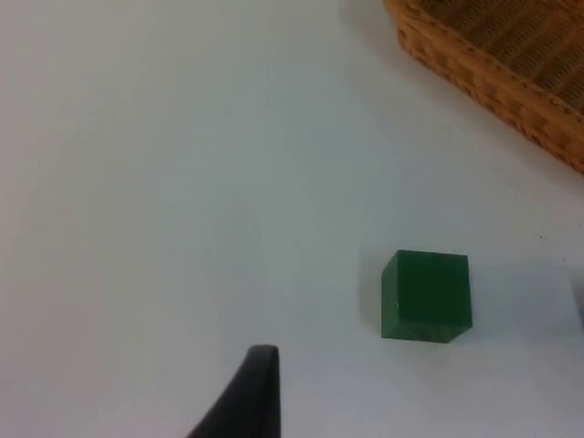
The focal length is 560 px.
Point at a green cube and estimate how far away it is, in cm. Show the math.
Pixel: (424, 285)
Opposite edges: (382, 294), (470, 298)
Apparent span = sqrt((470 - 382)**2 + (298 - 294)**2) = 88 px
Physical span ~ 6.0 cm
Depth = focal length * physical span / apparent span = 560 * 6.0 / 88 = 38.2 cm
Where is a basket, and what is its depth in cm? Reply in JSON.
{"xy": [512, 54], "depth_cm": 50.9}
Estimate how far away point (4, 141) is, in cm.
44.3
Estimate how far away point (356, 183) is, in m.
0.452
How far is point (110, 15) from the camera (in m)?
0.504
